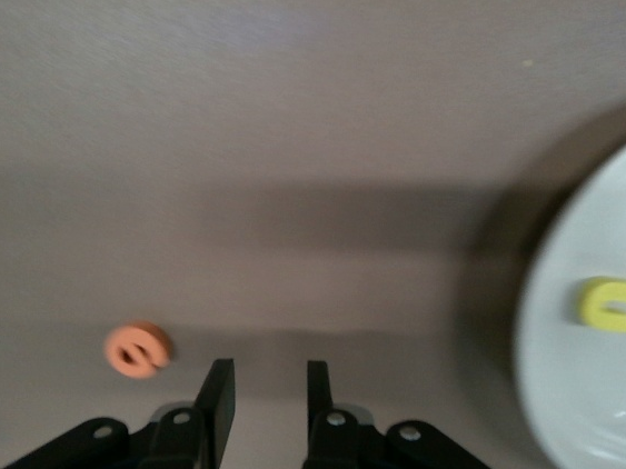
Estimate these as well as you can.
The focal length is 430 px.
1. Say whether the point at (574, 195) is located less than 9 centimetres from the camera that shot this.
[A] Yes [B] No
[B] No
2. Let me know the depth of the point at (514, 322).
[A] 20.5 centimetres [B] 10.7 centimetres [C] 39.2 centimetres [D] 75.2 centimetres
[A] 20.5 centimetres
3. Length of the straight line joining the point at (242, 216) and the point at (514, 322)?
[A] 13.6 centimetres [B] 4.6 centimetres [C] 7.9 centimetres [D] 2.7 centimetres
[A] 13.6 centimetres
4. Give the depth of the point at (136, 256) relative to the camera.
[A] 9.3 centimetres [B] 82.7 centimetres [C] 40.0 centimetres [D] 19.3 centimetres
[D] 19.3 centimetres
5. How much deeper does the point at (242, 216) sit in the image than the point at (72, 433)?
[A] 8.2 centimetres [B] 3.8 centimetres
[A] 8.2 centimetres
